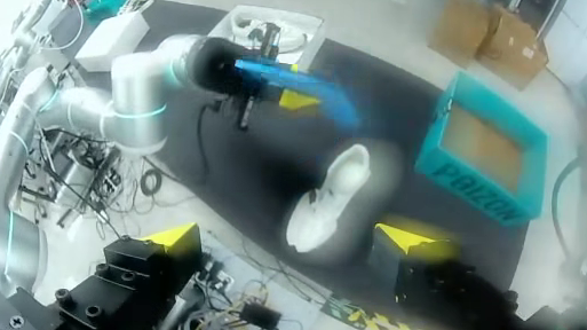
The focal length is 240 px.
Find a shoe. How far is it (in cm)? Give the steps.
Position in the image: (325, 198)
Endpoints: (295, 249), (361, 144)
Size in pixels = sqrt((361 - 295)**2 + (249 - 144)**2) = 124 px
Physical size ~ 28.6 cm
Distance = focal length * physical size / size in pixels = 240 * 28.6 / 124 = 55.4 cm
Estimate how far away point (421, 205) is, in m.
0.566
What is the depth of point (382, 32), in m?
1.865
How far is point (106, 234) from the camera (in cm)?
139.0
